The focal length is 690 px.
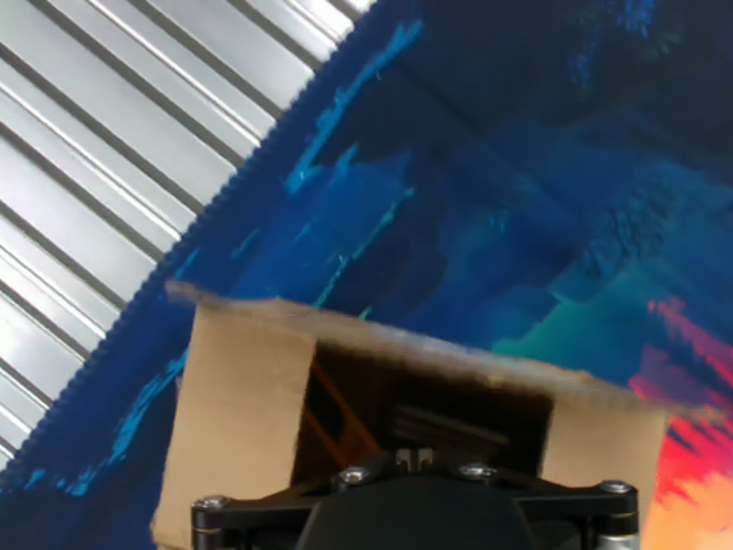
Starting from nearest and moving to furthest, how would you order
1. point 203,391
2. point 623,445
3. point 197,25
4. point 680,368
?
point 623,445, point 203,391, point 680,368, point 197,25

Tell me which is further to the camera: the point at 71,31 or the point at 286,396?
the point at 71,31

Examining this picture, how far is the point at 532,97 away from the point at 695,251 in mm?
144

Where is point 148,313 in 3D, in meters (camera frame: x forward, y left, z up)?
(0.458, 0.140, -0.025)

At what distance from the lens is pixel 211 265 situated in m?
0.455

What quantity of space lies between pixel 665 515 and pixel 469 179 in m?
0.249

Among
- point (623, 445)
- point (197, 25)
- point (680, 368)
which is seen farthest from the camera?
point (197, 25)

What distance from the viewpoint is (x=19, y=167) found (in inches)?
18.42

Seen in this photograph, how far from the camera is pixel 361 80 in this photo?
1.470ft

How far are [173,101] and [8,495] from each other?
276 mm

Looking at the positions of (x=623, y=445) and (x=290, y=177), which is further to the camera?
(x=290, y=177)

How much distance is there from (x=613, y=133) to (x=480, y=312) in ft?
0.467

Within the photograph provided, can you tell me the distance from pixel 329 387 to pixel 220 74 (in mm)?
213

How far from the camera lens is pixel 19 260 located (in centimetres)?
46.7

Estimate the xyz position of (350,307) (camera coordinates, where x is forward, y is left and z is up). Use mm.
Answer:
(447, 10, -21)

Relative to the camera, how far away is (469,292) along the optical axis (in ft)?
1.443

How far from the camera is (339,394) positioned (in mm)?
432

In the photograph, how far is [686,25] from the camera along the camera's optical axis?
0.430 meters

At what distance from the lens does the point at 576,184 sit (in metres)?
0.434

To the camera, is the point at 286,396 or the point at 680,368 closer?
the point at 286,396

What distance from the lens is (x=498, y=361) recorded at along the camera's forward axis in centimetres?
43.7

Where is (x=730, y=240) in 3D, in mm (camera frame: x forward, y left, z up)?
(425, -232, 22)

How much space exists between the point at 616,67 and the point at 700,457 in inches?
10.02
